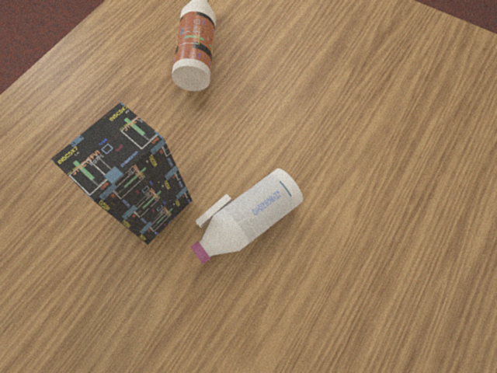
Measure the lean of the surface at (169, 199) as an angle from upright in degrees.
0°.
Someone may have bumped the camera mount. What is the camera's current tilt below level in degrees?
68°.
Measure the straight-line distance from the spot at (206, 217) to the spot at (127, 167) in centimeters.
18.9 centimeters.
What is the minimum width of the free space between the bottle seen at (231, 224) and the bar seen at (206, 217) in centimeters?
1.3 centimeters.
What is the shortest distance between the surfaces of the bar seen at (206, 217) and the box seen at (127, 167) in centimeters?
3.0 centimeters.
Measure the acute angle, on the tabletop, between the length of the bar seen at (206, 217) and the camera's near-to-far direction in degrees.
47°.
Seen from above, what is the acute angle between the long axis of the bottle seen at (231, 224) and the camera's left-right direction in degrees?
38°.
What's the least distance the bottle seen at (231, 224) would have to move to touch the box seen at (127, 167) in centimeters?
5.1 centimeters.
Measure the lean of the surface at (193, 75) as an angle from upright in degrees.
0°.
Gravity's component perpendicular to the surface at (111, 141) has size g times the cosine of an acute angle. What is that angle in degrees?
0°.
